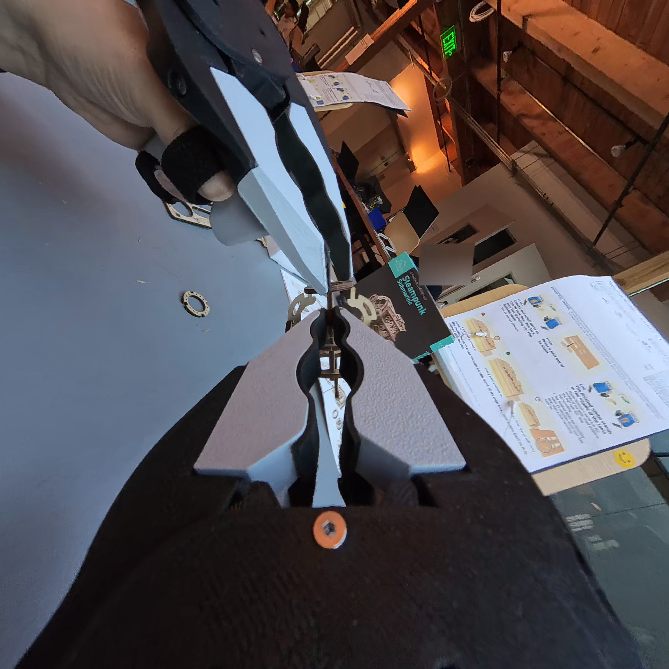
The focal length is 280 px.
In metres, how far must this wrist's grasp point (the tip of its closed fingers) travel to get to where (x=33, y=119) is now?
0.27

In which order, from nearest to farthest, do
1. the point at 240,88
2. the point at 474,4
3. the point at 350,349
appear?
1. the point at 350,349
2. the point at 240,88
3. the point at 474,4

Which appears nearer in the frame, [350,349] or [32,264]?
[350,349]

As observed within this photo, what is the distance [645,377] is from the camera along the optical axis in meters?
0.45

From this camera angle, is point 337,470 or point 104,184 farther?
point 337,470

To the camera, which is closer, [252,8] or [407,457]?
[407,457]

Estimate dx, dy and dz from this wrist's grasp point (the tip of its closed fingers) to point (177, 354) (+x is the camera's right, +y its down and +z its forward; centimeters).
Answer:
(-11.9, 2.9, 6.2)

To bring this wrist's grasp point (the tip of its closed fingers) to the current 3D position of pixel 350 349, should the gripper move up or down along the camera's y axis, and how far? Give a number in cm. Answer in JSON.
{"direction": "down", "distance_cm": 1.9}

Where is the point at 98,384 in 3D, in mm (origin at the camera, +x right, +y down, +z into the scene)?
(-136, 29, 162)

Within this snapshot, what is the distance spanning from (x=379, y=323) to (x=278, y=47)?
0.43 m

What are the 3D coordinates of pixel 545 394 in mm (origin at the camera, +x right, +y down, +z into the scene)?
(350, 100, 465)

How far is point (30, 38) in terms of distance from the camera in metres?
0.13

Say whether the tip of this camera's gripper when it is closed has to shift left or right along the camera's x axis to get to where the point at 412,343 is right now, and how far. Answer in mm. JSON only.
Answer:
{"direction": "right", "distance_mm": 140}

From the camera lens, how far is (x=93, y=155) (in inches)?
9.44

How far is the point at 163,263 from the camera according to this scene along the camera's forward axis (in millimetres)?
247

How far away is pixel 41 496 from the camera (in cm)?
12.4

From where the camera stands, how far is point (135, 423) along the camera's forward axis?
0.17 m

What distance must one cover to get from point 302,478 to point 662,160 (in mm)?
4704

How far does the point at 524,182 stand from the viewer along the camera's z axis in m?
4.56

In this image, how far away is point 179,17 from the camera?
4.22 inches

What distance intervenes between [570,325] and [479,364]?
0.575 feet

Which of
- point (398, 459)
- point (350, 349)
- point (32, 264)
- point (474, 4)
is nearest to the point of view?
point (398, 459)

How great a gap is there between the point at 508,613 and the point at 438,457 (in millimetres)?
28

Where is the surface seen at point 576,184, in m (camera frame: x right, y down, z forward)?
(3.554, -2.200, 4.116)

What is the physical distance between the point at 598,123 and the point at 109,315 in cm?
521.0

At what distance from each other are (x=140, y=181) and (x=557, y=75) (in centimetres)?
540.5

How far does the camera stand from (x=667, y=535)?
286.4 centimetres
